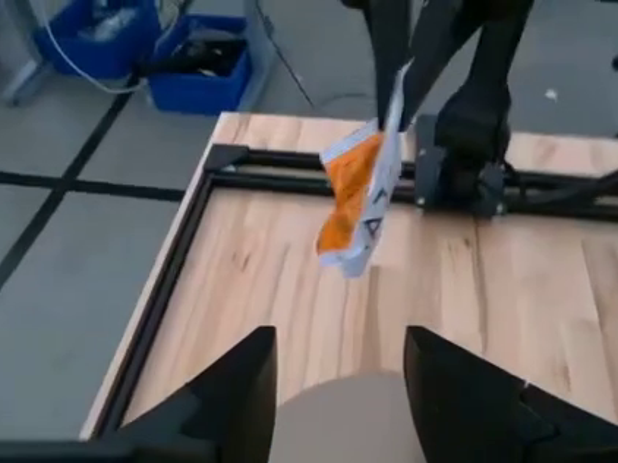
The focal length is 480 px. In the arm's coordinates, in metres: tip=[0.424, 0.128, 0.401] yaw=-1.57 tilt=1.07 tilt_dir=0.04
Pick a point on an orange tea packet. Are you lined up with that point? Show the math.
Orange tea packet: pixel (356, 205)
Going straight down, the gripper lands: below the picture
Gap right in the picture: about 0.009 m
Gap up in the picture: about 0.071 m
Picture right, in the arm's axes = (cos(yaw), sin(yaw)) = (cos(-1.57), sin(-1.57)) = (0.001, -1.000)
Picture up, in the arm's axes = (-sin(yaw), cos(yaw)) = (1.000, 0.001)
Move = gap right * picture right + gap up * picture up = 0.009 * (0.001, -1.000) + 0.071 * (1.000, 0.001) = (0.071, -0.009) m
Target = tip + move = (0.424, 0.128) + (0.071, -0.009) = (0.495, 0.119) m
Distance to move = sqrt(0.071^2 + (-0.009)^2) = 0.072 m
Lined up (within 0.02 m)? 0.072 >= 0.02, so no
